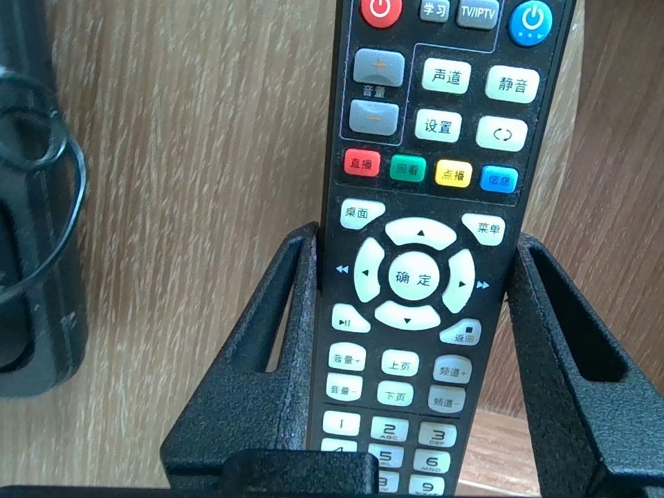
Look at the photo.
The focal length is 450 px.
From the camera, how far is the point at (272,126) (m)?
0.143
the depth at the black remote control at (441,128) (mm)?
97
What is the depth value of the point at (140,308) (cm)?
16.5
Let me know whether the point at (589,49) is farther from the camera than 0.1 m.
Yep
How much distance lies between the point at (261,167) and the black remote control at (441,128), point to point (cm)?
6.8
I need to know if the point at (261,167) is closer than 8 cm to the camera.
Nope
